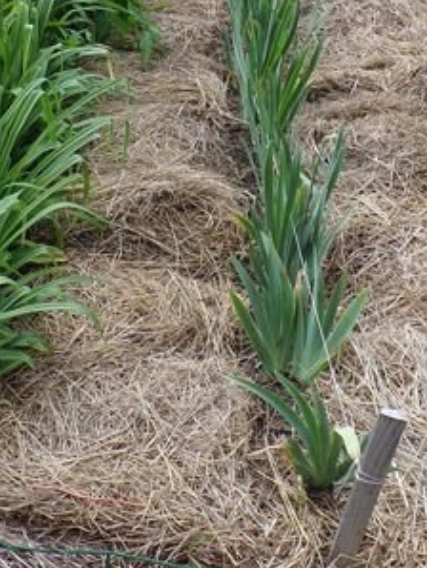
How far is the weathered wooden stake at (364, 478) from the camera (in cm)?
139.6
